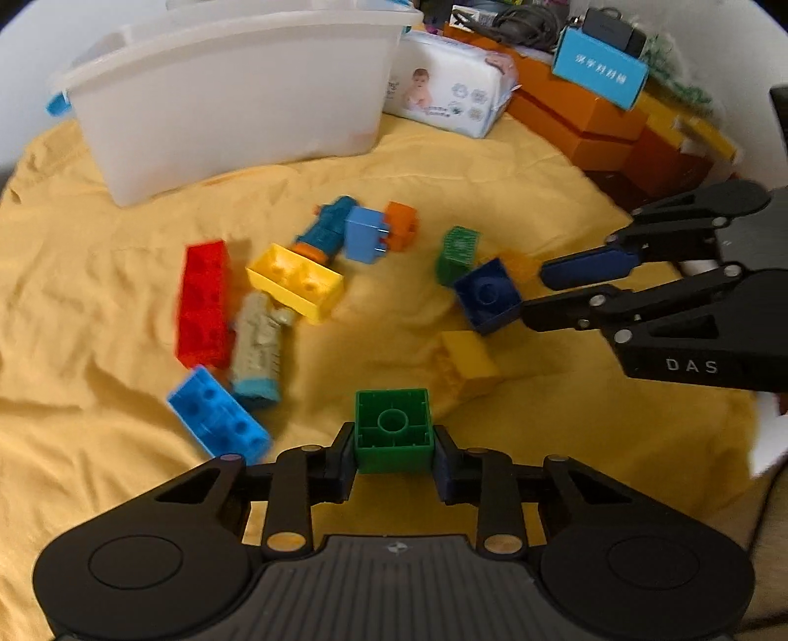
Question: Which side of centre, right or left, is the only one the part of the yellow cloth at column 88, row 272 is present in?
Answer: left

Question: Suppose the white bin at column 212, row 88 gets flicked horizontally so it crosses the whole picture before leaving. Does it go right or left?
Answer: right

Question: The white bin at column 212, row 88 sits toward which compass direction, east or west, if this photo was taken with the camera level and looking south?
Answer: east

